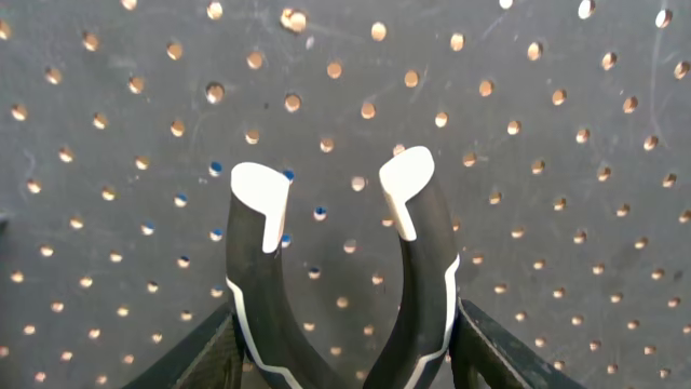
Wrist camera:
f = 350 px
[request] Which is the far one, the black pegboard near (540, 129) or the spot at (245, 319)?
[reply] the black pegboard near (540, 129)
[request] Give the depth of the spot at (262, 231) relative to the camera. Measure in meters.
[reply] around 0.079 meters
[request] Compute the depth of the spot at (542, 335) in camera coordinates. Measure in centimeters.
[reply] around 15.5 centimeters
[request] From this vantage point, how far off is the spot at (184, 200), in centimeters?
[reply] around 13.2 centimeters
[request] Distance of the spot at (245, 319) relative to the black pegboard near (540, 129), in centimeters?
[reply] around 11.7 centimeters
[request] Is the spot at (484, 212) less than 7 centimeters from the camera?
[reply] no
